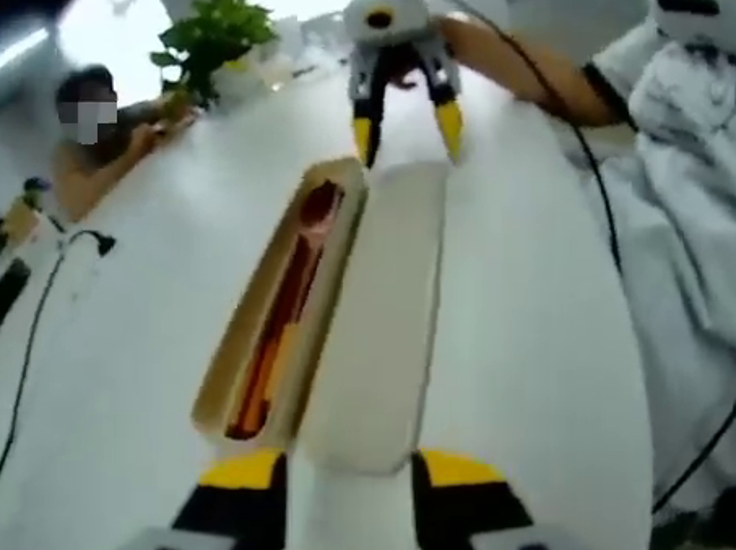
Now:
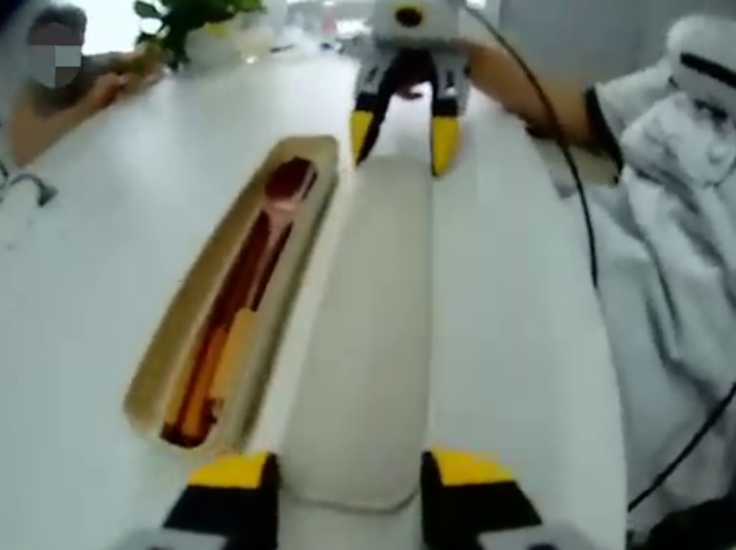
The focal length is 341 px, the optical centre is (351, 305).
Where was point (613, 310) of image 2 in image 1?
[637, 284]
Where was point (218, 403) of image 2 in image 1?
[270, 404]
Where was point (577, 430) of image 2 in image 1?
[596, 409]
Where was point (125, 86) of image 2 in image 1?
[164, 132]
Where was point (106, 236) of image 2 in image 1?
[166, 274]
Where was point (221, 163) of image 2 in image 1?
[261, 195]
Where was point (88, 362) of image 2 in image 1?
[160, 384]
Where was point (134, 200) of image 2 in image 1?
[187, 240]
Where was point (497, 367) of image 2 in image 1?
[514, 353]
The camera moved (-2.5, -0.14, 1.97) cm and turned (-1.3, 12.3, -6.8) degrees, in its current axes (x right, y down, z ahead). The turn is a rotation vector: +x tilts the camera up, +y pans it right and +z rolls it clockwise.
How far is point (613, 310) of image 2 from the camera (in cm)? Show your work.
Same point in image 1: (637, 284)
Lens distortion: too large to triangulate
Depth by eye ≈ 16.8 cm
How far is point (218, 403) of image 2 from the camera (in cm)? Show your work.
Same point in image 1: (270, 404)
Lens distortion: too large to triangulate
Depth by eye ≈ 13.6 cm
